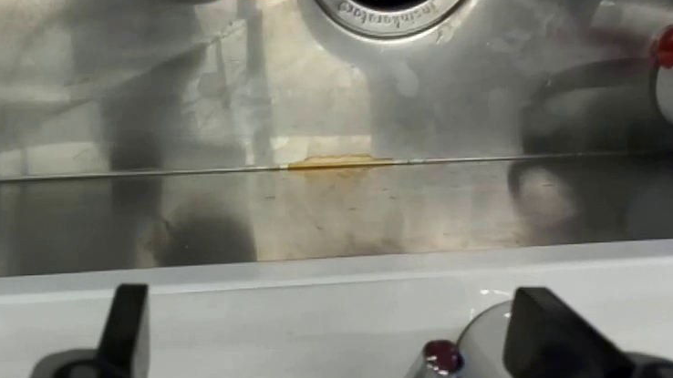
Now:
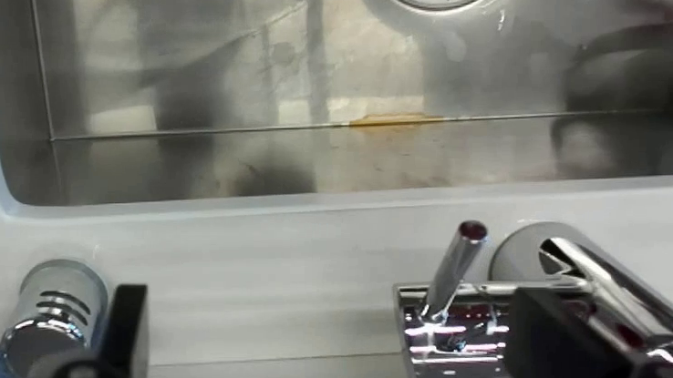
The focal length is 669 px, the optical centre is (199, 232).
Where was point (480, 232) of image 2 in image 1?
[451, 360]
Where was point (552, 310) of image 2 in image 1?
on the gripper
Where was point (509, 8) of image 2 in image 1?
[464, 38]
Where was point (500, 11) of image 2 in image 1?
[454, 41]
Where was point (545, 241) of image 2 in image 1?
hidden
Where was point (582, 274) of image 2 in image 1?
hidden
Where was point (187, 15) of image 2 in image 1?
[98, 39]
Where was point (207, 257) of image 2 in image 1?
hidden
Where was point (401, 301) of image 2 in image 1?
out of view
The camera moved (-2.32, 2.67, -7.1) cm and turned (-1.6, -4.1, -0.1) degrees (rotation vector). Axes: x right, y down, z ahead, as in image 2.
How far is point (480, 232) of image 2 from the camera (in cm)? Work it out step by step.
In image 1: (451, 360)
Lens distortion: small
With the camera's turn undone = (451, 360) rotated by (1.6, 4.1, 0.1) degrees = (506, 345)
Disparity in y = 345 - 232 = 113 px
Pixels from centre = 345 - 232 = 113 px
Depth = (focal length × move down - pixels from centre × move ahead) / disparity = (669 × 2.67 - 113 × (-7.1)) / 113 = (1786.23 - (-802.3)) / 113 = 2588.53 / 113 = 22.9 cm
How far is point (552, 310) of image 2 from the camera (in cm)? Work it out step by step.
In image 1: it moves with the camera, so can't triangulate
Depth ≈ 14.2 cm
